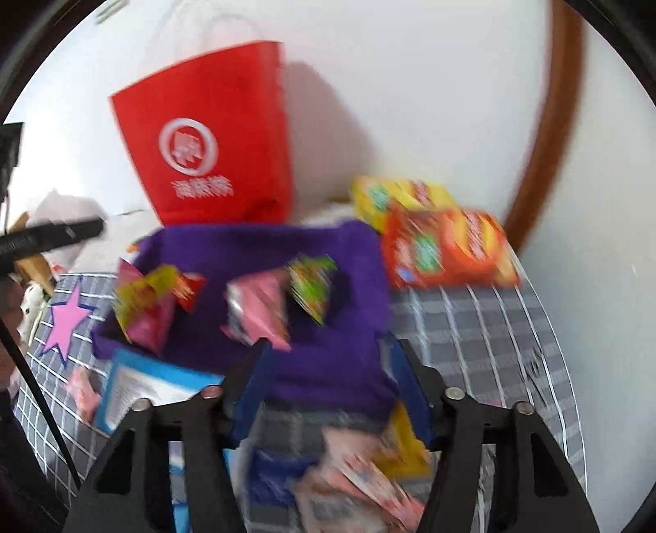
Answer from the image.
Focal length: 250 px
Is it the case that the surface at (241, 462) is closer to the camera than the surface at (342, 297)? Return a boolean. true
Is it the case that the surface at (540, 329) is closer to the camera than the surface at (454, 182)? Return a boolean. true
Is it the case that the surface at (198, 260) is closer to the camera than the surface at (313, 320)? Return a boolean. false
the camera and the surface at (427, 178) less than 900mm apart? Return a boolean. true
